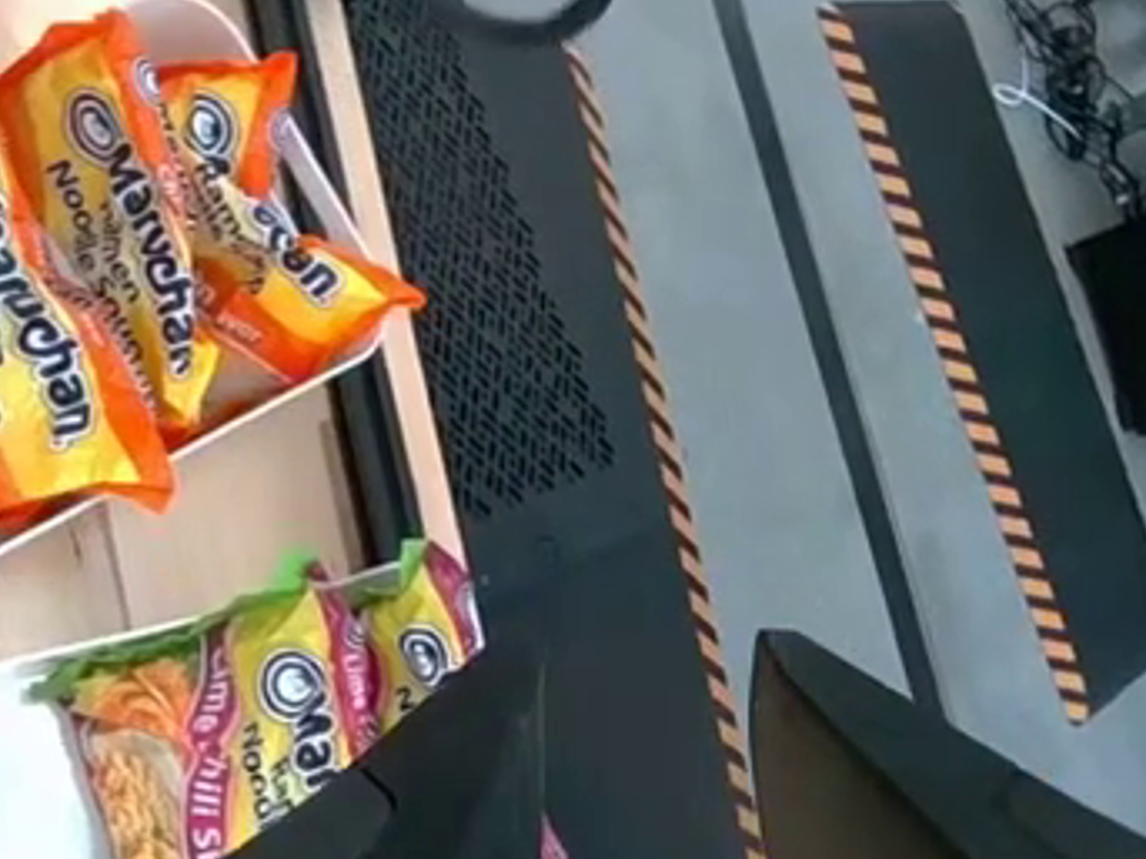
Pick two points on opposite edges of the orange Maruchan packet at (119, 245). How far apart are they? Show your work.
True span ≈ 13.3 cm
Edge pixels: (57, 25), (176, 443)
Apparent span = √((176 − 57)² + (443 − 25)²) = 435 px
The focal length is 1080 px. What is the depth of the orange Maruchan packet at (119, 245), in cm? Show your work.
Depth = focal length × true span ÷ apparent span = 1080 × 13.3 ÷ 435 = 33.0 cm
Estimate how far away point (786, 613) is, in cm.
168.2
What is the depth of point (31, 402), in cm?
31.6
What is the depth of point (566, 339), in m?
0.868
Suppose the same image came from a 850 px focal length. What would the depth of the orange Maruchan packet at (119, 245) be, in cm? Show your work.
Depth = focal length × true span ÷ apparent span = 850 × 13.3 ÷ 435 = 26.0 cm
